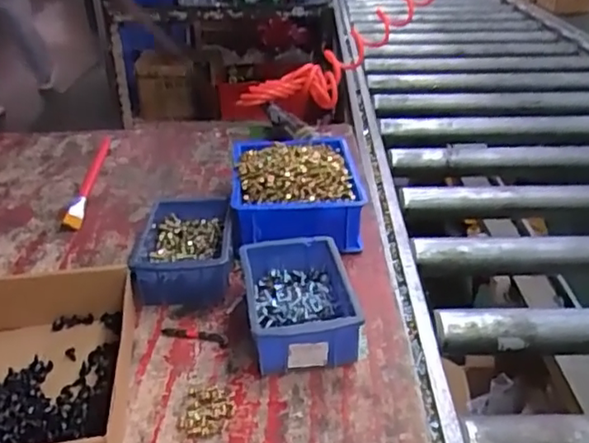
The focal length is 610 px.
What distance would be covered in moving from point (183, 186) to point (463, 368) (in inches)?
25.83

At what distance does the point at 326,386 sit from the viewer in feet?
1.679

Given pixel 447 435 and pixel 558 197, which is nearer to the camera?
pixel 447 435

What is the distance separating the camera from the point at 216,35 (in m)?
2.804

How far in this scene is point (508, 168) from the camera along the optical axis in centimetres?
105.2

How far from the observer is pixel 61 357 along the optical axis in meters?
0.548

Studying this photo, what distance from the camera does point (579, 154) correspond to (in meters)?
1.025

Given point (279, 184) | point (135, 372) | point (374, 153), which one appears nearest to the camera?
point (135, 372)

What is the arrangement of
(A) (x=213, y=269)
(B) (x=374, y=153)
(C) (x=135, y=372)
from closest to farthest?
1. (C) (x=135, y=372)
2. (A) (x=213, y=269)
3. (B) (x=374, y=153)

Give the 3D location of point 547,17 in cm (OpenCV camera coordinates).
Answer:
(78.2, -62.9, 188.9)

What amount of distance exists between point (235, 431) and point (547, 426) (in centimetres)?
26.3

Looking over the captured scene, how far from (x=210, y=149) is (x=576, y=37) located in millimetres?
1181

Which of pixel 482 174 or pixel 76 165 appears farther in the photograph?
pixel 482 174

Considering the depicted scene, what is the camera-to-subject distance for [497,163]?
3.436ft

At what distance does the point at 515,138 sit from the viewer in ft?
3.827

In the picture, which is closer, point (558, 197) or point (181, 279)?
point (181, 279)

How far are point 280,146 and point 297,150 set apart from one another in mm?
29

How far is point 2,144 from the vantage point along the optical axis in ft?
3.470

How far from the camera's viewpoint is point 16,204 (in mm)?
829

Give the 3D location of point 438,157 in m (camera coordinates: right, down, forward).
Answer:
(0.248, -0.110, 1.051)

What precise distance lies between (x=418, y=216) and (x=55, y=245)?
514 mm

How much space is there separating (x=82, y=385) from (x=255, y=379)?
144 millimetres

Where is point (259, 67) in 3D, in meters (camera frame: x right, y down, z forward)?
(-0.145, -0.636, 2.526)
